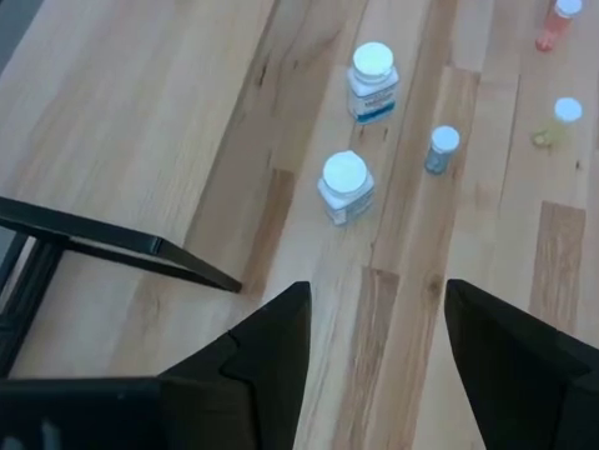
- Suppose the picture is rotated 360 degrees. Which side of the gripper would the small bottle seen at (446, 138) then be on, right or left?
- Right
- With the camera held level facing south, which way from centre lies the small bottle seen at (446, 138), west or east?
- West
